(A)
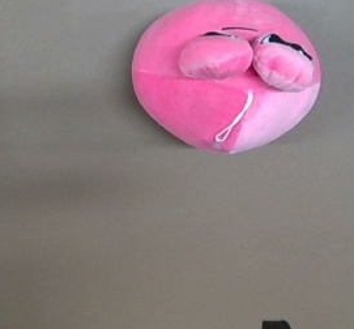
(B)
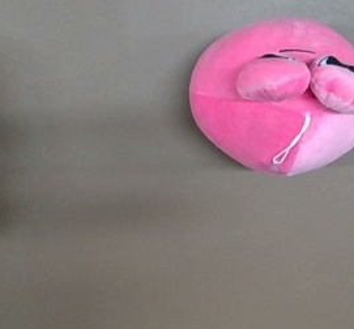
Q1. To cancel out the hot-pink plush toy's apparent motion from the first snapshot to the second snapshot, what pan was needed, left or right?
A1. Right.

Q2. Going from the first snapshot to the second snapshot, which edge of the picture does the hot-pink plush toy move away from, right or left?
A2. Left.

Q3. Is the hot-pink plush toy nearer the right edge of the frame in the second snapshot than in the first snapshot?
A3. Yes.

